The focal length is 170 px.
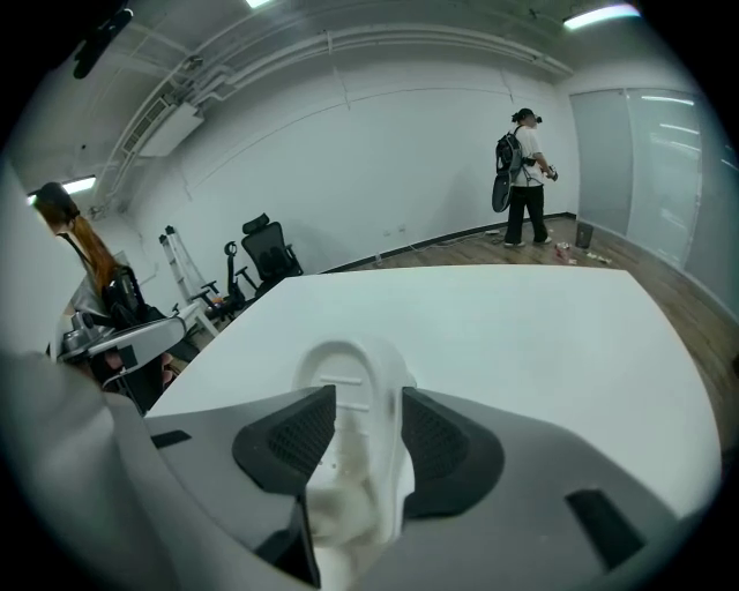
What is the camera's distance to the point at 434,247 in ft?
7.832

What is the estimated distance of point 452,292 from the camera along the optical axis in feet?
0.887

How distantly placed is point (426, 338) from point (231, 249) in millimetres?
2512

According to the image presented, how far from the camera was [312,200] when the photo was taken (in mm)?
2022

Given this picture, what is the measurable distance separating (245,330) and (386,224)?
7.466 feet

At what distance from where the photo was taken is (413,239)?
242.5cm

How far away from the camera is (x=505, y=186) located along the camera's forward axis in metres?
1.435

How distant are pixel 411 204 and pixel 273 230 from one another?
1785mm

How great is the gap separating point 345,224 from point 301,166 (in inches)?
37.13

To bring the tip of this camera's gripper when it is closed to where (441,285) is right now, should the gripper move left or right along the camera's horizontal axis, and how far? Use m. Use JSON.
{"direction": "right", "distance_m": 0.130}

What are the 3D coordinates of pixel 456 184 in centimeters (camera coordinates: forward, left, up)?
(200.1, -117.5, 160.0)

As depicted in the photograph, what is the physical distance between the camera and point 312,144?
1.647 m

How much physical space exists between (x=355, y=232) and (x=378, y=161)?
97.8cm

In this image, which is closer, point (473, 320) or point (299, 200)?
point (473, 320)

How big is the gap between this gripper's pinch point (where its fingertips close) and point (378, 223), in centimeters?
242.6

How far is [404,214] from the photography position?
2.215 m

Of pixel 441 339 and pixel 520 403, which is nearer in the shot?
pixel 520 403

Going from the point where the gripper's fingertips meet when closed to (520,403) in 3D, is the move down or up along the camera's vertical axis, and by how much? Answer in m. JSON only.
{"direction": "down", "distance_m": 0.043}

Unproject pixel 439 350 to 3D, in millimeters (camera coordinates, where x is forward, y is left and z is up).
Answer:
(195, -80, -59)

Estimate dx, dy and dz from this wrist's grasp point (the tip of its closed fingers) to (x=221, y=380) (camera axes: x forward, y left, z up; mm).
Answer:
(137, 267, -93)

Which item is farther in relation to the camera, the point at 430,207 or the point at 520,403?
the point at 430,207

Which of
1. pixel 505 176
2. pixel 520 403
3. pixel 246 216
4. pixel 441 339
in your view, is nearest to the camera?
pixel 520 403

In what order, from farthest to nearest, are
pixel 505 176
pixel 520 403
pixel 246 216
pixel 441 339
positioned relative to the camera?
pixel 246 216 > pixel 505 176 > pixel 441 339 > pixel 520 403

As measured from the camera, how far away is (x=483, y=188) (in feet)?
6.639

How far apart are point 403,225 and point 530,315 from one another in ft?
7.808

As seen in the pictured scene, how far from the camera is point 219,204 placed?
182.7 centimetres

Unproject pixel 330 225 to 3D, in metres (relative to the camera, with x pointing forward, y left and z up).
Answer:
(2.227, 0.548, 1.012)
